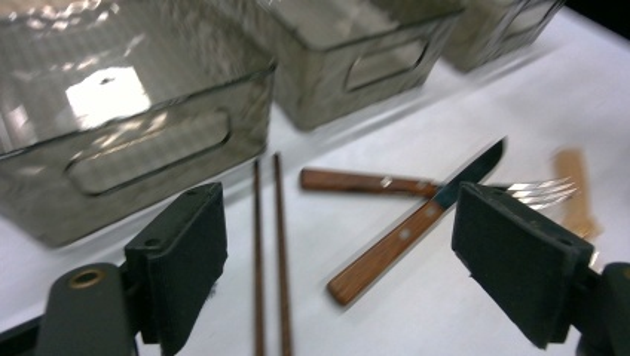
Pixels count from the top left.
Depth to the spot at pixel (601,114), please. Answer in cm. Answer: 33.2
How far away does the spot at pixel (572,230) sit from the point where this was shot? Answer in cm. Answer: 23.3
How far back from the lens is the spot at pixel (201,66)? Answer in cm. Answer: 28.3
